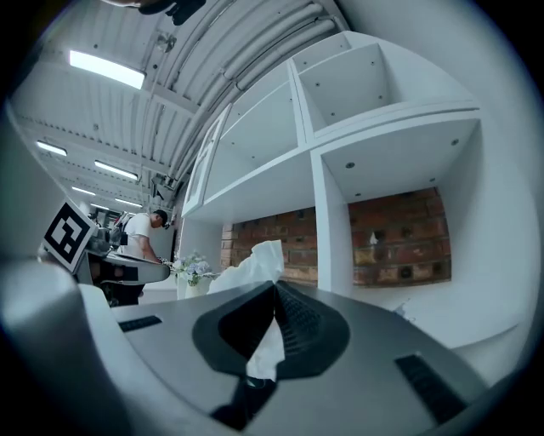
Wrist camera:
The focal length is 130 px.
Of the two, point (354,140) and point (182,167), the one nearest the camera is point (354,140).
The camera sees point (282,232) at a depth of 21.4 inches.
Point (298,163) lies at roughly 8.2 inches from the camera.
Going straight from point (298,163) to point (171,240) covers 104.7 inches.
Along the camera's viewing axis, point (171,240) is 77.6 inches out.
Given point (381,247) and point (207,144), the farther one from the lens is point (207,144).
